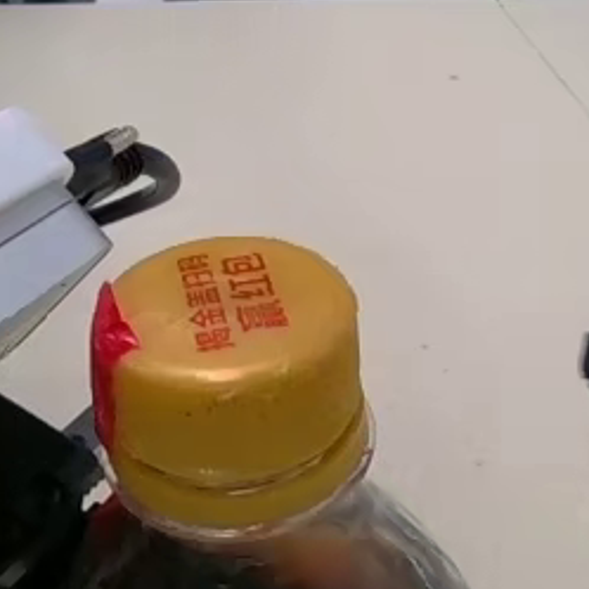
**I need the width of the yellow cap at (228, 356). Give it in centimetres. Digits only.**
2.6

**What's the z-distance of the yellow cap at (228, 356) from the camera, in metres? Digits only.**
0.090

